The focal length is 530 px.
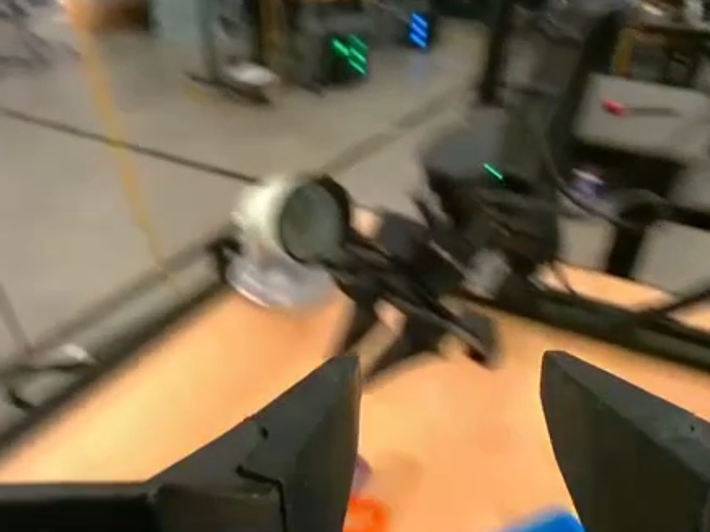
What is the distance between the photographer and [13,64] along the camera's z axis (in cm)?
495.6

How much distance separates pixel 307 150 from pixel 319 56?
156.0 centimetres

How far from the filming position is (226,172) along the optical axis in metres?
3.234

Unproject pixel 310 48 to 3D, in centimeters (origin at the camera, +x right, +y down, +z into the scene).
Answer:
(-37.0, -190.1, 469.6)

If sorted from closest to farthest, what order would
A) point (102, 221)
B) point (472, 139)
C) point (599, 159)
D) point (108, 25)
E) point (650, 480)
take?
point (650, 480) → point (472, 139) → point (599, 159) → point (102, 221) → point (108, 25)

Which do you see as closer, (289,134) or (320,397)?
(320,397)

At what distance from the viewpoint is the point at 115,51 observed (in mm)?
5462

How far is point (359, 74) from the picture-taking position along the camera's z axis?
5015mm

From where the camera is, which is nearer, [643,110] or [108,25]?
[643,110]

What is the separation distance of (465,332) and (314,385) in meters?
0.340

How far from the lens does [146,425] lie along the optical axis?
54.1 cm

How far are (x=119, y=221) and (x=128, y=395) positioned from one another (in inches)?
92.04

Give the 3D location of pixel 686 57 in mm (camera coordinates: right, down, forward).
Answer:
(1968, -1238, 2967)

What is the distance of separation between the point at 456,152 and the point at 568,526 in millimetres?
286

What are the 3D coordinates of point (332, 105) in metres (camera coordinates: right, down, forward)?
(-0.179, -1.354, 4.519)

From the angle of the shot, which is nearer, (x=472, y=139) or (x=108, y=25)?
(x=472, y=139)

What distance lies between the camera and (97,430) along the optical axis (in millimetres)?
534

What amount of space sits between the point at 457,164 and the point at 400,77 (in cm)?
518.1

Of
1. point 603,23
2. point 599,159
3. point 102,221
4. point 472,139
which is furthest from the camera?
point 102,221

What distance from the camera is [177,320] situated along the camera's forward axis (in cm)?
67.4

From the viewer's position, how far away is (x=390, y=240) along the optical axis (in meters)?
0.427

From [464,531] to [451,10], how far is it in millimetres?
6363

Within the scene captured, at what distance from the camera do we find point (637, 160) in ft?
3.053
